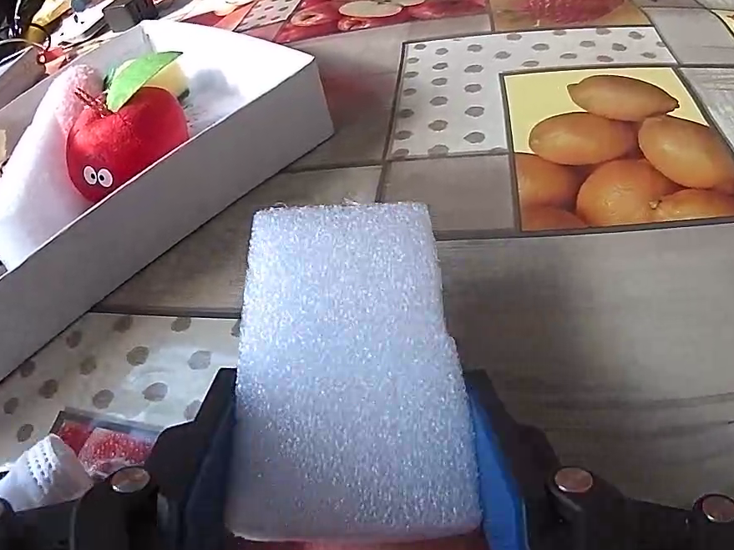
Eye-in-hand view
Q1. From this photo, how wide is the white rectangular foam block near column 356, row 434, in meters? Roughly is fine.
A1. The white rectangular foam block near column 356, row 434 is roughly 0.05 m across.

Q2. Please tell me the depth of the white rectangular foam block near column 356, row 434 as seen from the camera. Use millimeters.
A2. The distance from the camera to the white rectangular foam block near column 356, row 434 is 104 mm.

